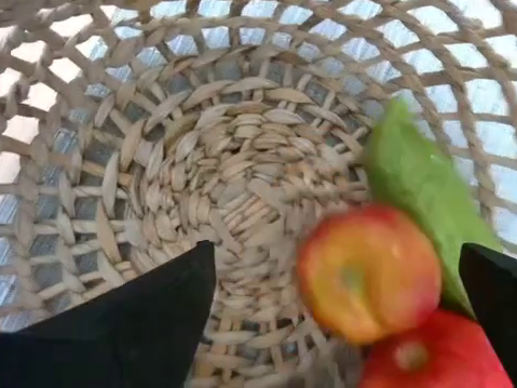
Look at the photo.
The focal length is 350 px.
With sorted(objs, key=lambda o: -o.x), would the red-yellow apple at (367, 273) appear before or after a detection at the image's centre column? before
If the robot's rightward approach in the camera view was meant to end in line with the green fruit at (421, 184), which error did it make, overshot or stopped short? stopped short
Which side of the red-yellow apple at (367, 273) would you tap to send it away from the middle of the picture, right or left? left
